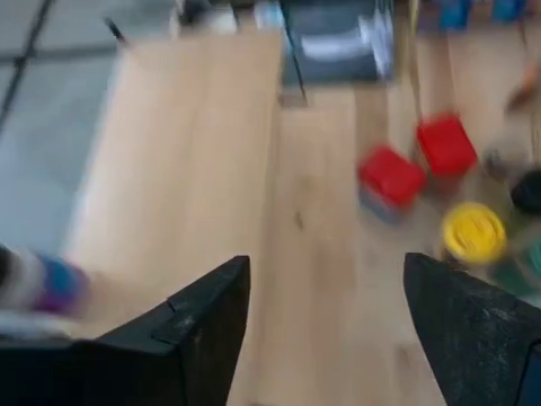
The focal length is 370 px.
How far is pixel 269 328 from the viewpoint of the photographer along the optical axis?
0.43 metres

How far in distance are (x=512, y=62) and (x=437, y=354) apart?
535 millimetres

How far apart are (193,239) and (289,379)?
0.20m

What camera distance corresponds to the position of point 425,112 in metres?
0.48

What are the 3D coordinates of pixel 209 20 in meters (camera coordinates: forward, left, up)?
(0.594, 0.098, 0.293)

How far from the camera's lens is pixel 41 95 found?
74.20 inches

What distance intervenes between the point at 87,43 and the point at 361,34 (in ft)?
6.15

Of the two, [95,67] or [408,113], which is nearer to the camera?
[408,113]

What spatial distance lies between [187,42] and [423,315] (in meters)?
0.41

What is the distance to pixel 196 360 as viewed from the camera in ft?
0.21

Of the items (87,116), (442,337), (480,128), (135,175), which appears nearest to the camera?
(442,337)

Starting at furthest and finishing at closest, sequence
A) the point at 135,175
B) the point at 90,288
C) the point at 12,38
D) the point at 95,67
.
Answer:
the point at 12,38 > the point at 95,67 > the point at 135,175 > the point at 90,288

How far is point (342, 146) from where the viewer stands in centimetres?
48.9

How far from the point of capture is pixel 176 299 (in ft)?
0.25

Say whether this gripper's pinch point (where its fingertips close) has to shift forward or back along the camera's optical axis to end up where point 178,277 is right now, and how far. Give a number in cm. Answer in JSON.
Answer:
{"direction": "forward", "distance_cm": 21.0}

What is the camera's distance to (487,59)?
1.589ft

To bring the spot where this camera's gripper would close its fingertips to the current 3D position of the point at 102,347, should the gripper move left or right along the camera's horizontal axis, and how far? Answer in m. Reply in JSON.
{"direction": "left", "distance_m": 0.034}

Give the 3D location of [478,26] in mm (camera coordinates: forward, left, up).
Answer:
(505, -298, 253)

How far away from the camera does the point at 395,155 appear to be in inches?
14.94

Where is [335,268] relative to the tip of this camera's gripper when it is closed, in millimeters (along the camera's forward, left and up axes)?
(325, -62, -59)

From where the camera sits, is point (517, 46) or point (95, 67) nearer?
point (517, 46)

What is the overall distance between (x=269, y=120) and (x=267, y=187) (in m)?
0.07

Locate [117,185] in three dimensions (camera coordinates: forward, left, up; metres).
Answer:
(0.369, 0.151, 0.017)

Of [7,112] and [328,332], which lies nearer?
[328,332]

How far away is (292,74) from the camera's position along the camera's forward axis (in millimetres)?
545

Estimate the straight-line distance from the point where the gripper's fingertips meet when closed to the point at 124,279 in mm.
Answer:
270

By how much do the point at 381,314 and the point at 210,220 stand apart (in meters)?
0.22
